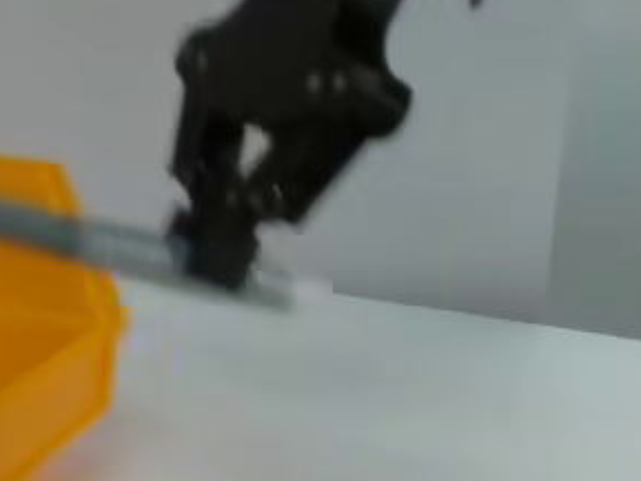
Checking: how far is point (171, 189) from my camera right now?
About 85.4 cm

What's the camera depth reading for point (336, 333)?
About 74.9 cm

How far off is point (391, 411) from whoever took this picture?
About 63.9 cm

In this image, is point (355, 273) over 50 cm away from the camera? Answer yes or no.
Yes

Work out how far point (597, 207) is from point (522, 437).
About 177.7 cm

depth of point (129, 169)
About 85.9 cm

